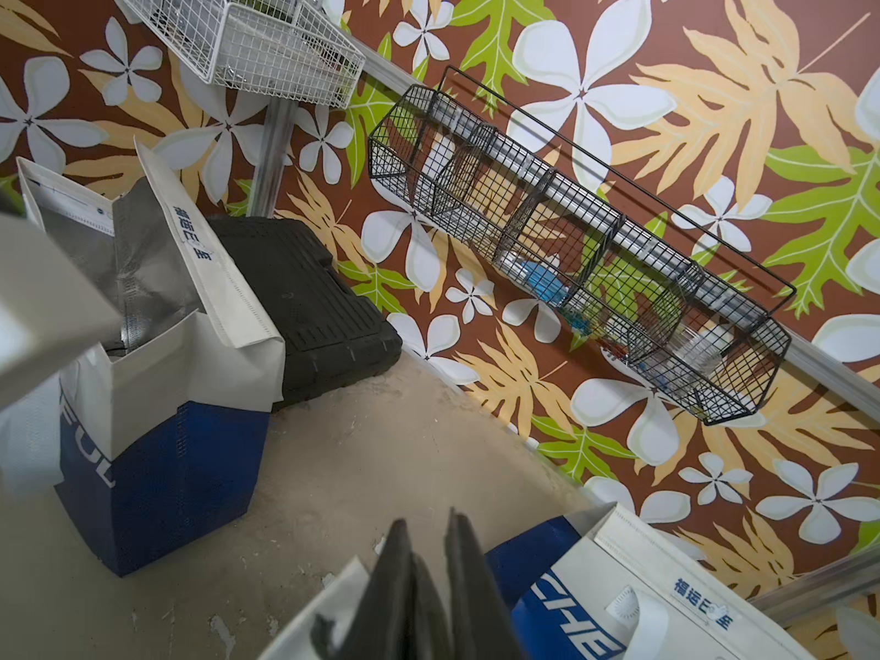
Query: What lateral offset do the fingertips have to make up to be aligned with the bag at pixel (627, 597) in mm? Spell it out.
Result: Right one hundred fifty-five millimetres.
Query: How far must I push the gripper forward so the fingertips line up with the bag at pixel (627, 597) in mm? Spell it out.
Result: One hundred twelve millimetres.
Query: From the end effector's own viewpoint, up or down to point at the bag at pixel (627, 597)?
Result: Down.
